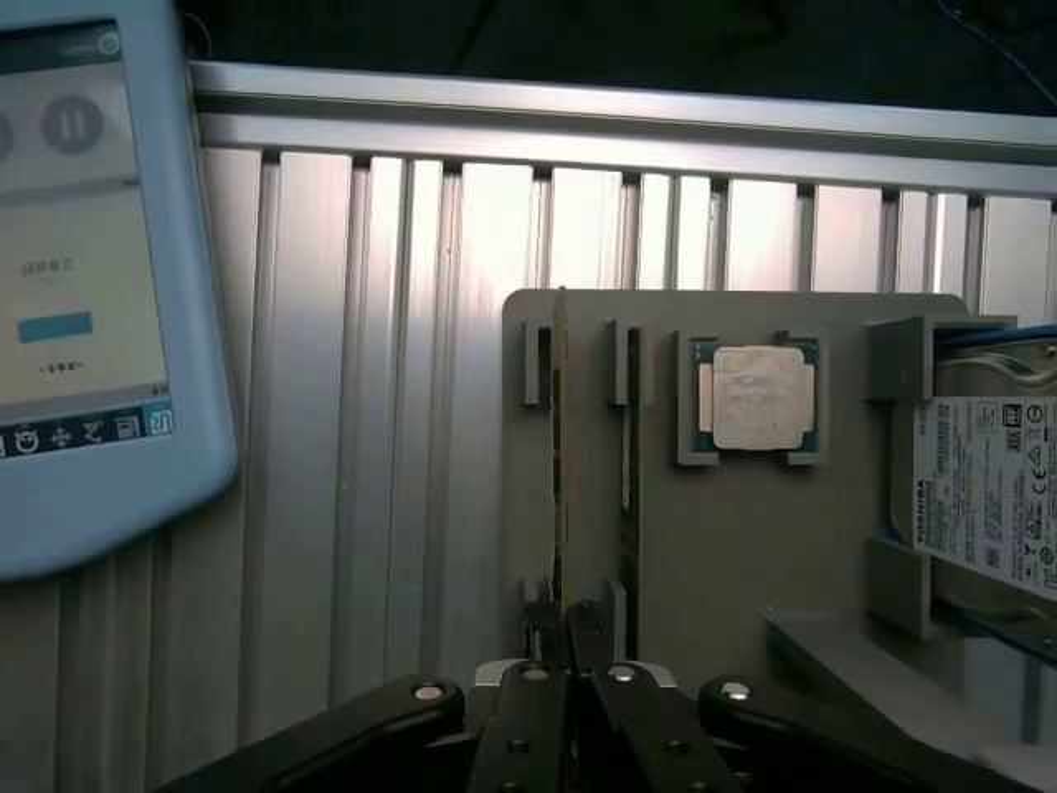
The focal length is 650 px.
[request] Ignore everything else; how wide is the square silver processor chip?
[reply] The square silver processor chip: about 48 mm.
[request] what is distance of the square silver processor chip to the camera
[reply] Its depth is about 269 mm.
